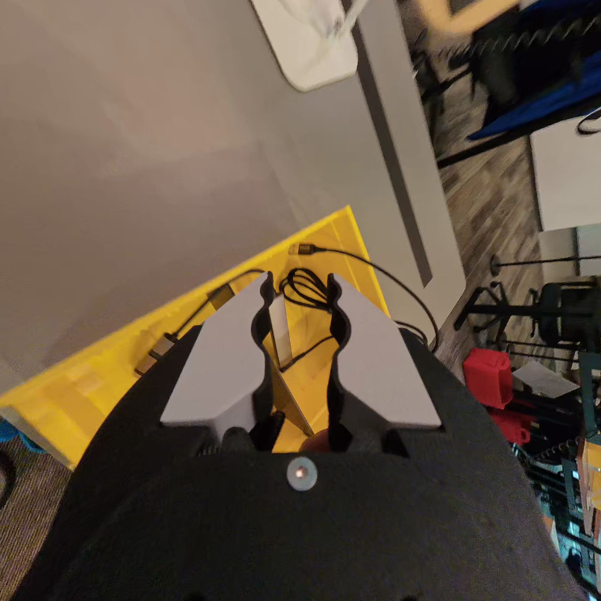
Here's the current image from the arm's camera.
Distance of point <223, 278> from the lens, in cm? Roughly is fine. 18 cm
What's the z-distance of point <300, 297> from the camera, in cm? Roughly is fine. 33 cm
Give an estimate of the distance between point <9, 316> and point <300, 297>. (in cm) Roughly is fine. 26 cm
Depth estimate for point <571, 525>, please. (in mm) 2935 mm
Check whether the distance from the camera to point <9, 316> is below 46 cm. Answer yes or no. yes
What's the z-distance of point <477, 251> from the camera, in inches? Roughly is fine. 97 in
